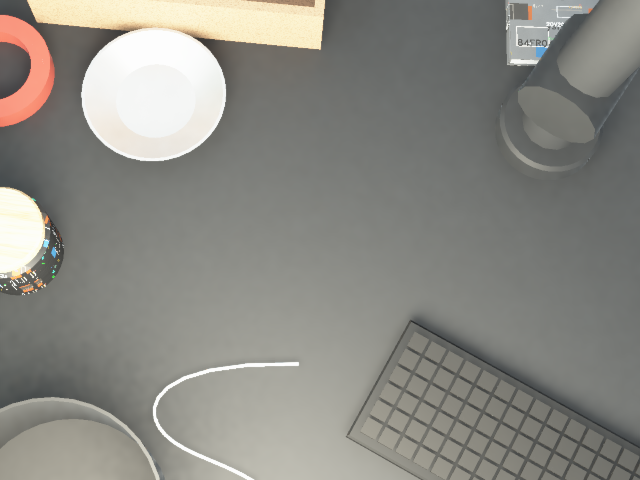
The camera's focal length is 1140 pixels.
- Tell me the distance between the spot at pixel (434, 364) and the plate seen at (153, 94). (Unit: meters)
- 0.399 meters.
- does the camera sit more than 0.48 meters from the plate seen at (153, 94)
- Yes.
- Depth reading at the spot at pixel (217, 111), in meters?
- 1.155 meters.
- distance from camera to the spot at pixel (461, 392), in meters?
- 1.093 meters.
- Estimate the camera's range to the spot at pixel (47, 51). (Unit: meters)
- 1.162 meters.
